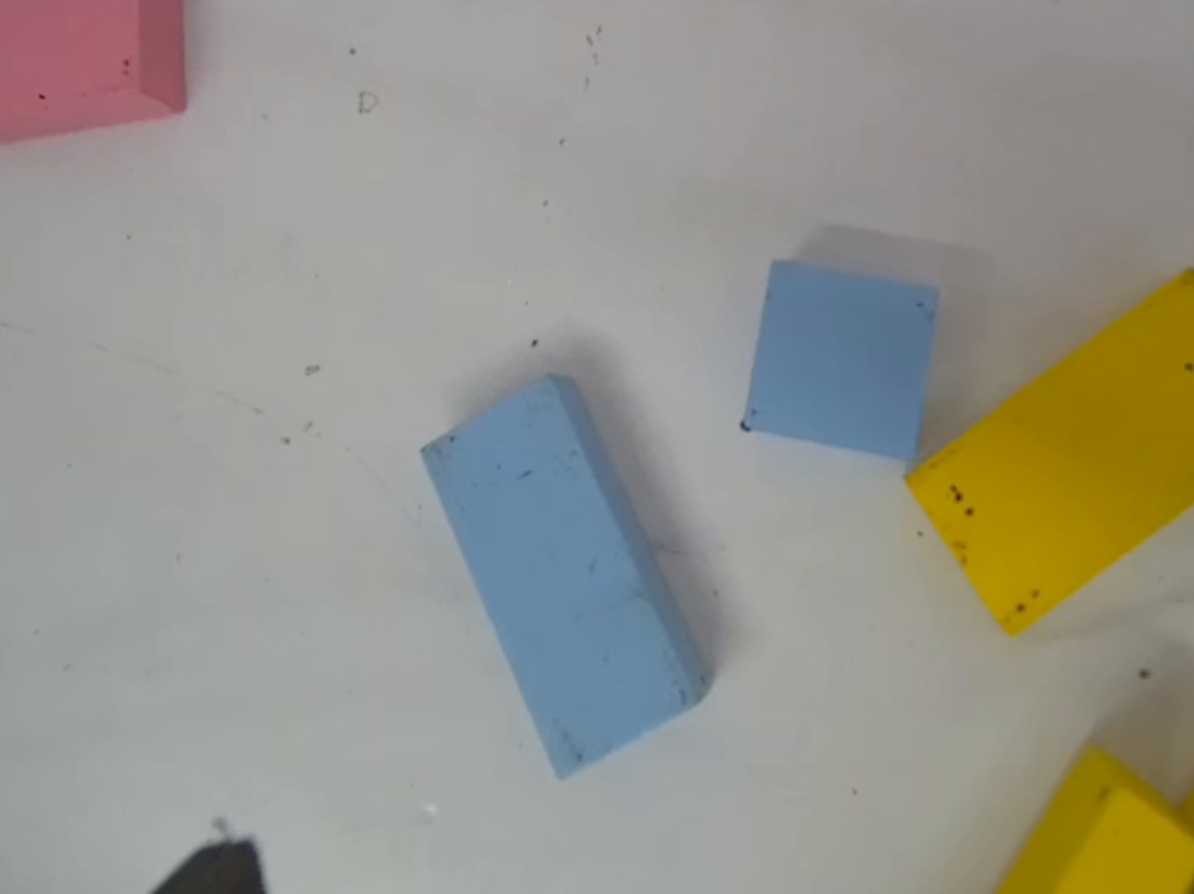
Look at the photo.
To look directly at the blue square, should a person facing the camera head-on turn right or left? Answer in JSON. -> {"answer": "left"}
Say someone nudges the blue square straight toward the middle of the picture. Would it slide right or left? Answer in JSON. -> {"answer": "left"}
